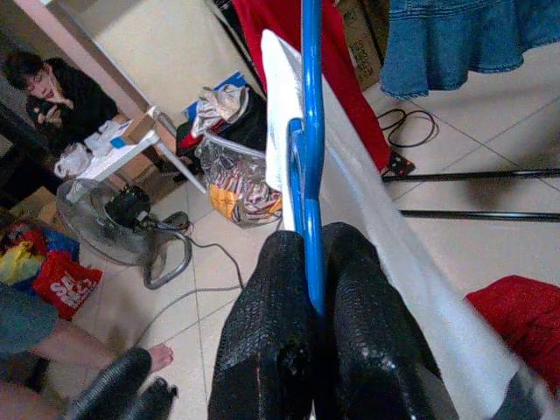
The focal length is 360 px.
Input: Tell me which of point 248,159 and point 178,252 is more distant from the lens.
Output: Point 178,252
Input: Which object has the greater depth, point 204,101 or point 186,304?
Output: Point 204,101
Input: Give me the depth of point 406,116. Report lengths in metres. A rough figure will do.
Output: 1.2 meters
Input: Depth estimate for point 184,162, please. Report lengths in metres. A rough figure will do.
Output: 1.5 meters
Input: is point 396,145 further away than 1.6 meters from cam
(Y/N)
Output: N
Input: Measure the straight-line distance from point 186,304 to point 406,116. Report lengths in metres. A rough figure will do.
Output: 1.0 meters
